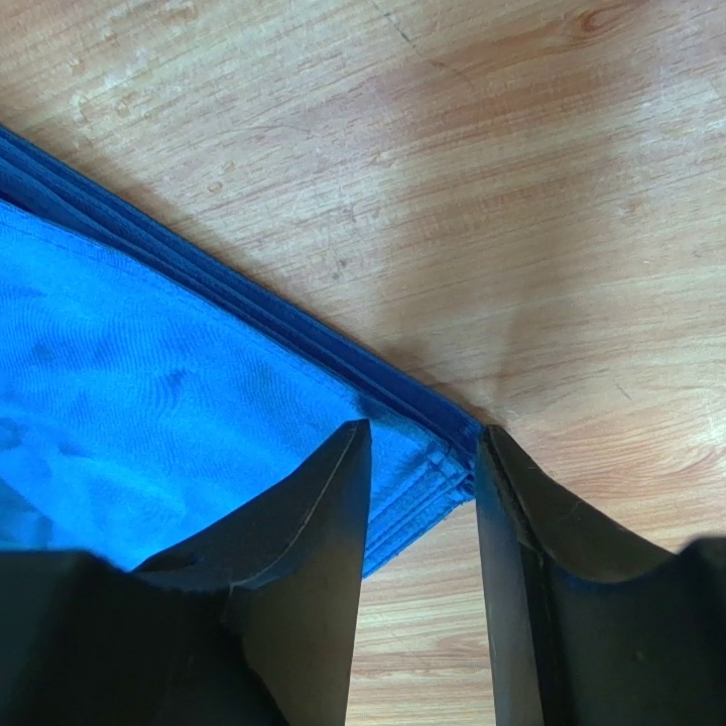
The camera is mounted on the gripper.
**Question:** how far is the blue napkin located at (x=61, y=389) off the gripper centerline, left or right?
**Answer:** left 9.5 centimeters

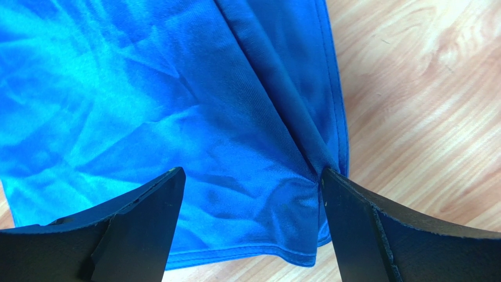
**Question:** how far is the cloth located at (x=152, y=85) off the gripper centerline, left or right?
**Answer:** left 7.0 centimeters

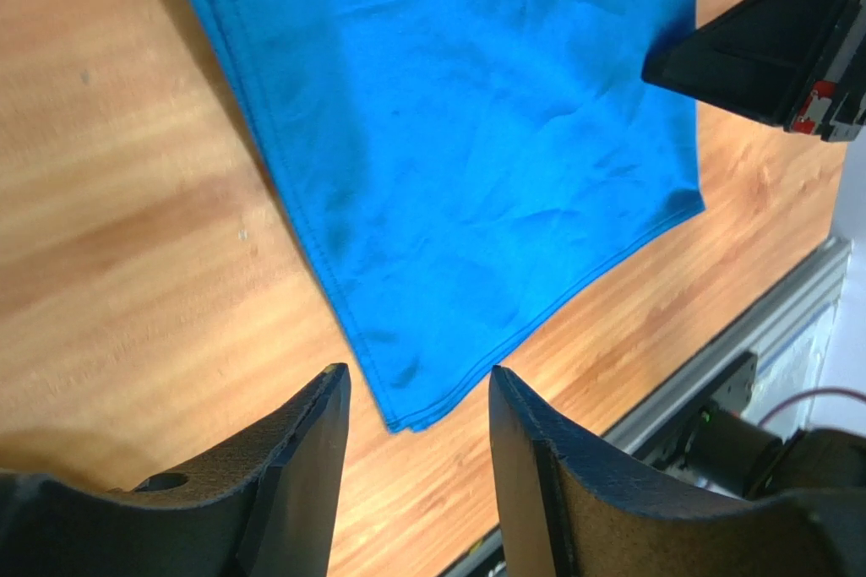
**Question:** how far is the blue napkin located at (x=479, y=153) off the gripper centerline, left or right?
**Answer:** right 2.5 centimeters

